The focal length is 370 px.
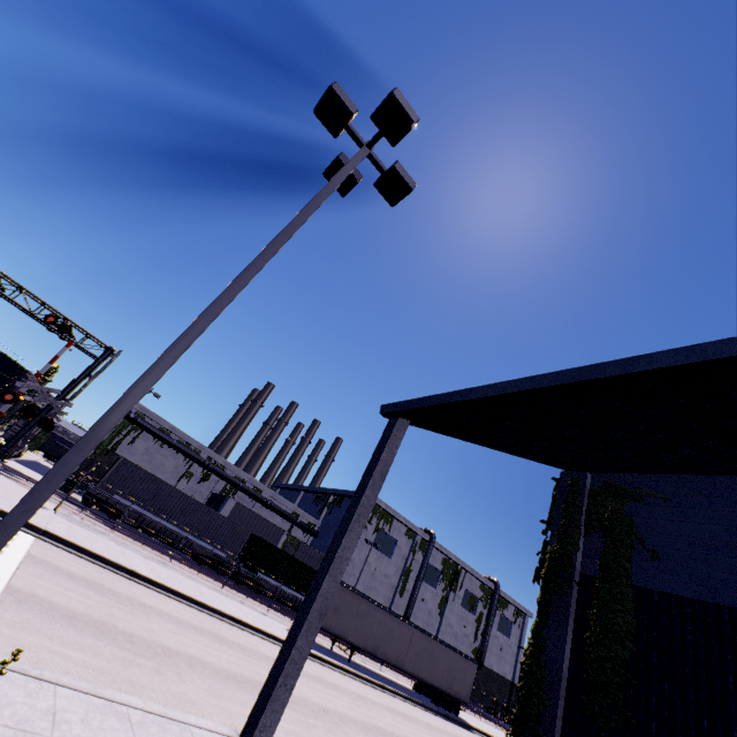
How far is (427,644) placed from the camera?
88.1 ft

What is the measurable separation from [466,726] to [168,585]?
952 inches

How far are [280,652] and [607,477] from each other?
8465 millimetres

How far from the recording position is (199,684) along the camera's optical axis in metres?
8.50

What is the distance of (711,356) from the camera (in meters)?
3.08

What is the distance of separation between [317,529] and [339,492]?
6314 mm

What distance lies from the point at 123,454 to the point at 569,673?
48.4 metres

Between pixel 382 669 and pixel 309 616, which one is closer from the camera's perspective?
pixel 309 616

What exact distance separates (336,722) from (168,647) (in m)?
5.74

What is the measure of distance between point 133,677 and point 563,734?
26.8 feet

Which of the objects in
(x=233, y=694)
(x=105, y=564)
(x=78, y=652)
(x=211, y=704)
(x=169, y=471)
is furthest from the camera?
(x=169, y=471)

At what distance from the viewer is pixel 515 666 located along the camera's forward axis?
60.6 m

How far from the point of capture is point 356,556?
4725 centimetres

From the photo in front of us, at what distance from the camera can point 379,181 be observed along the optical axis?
312 inches

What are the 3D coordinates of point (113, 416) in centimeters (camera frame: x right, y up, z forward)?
(-282, -53, 407)

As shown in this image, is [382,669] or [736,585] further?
[382,669]

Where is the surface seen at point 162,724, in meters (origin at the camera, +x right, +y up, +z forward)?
(-3.08, -5.33, 5.52)

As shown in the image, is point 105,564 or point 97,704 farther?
point 105,564

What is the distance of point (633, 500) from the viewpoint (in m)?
8.40

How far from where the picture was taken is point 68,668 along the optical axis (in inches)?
245

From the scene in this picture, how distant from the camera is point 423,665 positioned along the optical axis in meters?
26.3

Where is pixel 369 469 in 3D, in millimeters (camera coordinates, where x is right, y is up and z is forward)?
(9, -1597, 5840)

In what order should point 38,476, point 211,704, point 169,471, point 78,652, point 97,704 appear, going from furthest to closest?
point 169,471 > point 38,476 > point 211,704 > point 78,652 > point 97,704
